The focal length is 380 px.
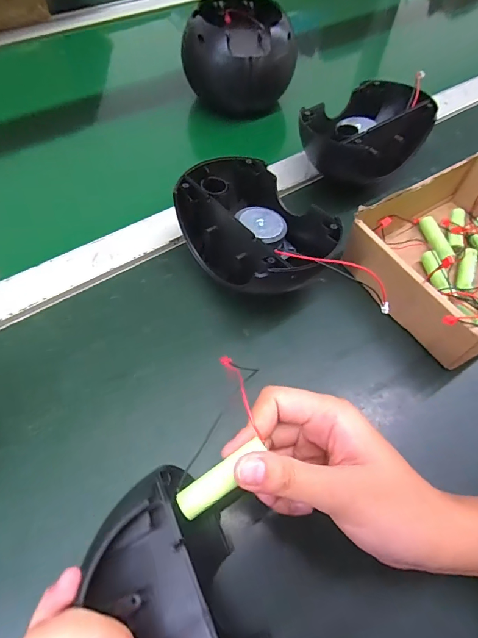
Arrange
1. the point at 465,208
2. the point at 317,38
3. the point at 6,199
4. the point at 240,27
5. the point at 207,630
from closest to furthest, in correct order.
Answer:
the point at 207,630
the point at 465,208
the point at 240,27
the point at 6,199
the point at 317,38

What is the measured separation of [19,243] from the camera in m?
0.768

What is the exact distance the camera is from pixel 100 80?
695mm

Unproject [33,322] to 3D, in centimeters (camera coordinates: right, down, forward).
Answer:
(-16.8, 0.3, 31.0)

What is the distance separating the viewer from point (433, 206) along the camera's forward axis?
1.310ft

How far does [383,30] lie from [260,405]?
1.101 meters

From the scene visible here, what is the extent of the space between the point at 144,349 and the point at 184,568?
0.174m

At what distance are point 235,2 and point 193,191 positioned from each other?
0.317 m

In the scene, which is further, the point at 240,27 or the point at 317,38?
the point at 317,38

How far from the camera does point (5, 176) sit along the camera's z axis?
2.338 ft

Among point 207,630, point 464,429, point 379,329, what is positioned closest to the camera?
point 207,630

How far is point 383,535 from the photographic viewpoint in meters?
0.170

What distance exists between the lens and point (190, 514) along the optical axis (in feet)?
0.600

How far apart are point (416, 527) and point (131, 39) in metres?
0.803

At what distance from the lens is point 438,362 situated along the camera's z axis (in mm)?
305

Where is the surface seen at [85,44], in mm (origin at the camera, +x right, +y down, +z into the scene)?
(-264, -469, 649)

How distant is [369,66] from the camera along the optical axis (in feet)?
3.249

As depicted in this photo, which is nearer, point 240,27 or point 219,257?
point 219,257

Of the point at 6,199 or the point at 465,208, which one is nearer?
the point at 465,208

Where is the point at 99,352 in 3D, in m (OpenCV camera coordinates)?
(-0.112, 0.027, 0.303)

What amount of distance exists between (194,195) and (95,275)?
0.114 metres

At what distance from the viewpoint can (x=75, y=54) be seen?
654 millimetres

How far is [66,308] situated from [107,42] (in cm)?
58.3
